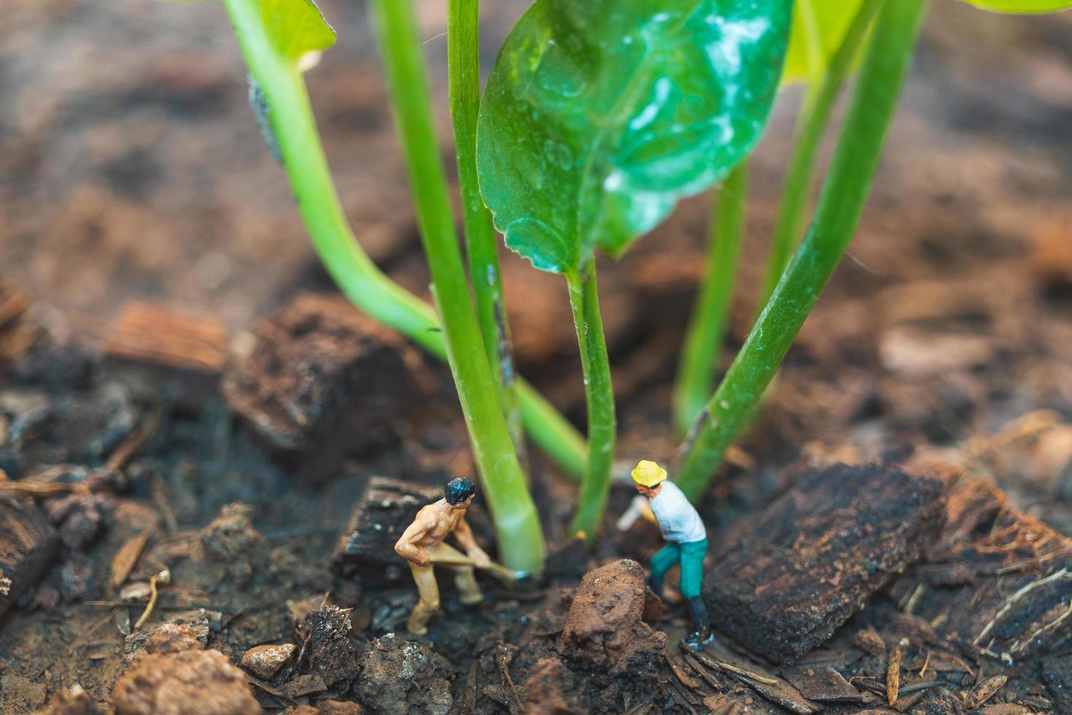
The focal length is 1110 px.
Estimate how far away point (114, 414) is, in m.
0.13
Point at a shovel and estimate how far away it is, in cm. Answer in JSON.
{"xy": [490, 568], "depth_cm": 10.7}
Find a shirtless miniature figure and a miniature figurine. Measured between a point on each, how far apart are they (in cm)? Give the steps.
Shirtless miniature figure: pixel (442, 553), depth ≈ 10.4 cm
Miniature figurine: pixel (677, 546), depth ≈ 10.6 cm
Gap in the image plane ≈ 2.2 cm
Depth gap = 10.6 - 10.4 = 0.2 cm
Distance = sqrt(gap in the image plane^2 + depth gap^2) = sqrt(2.2^2 + 0.2^2) = 2.2 cm
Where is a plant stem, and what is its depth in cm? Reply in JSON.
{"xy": [712, 299], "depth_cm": 13.5}
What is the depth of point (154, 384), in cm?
13.1
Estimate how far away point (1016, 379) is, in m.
0.15
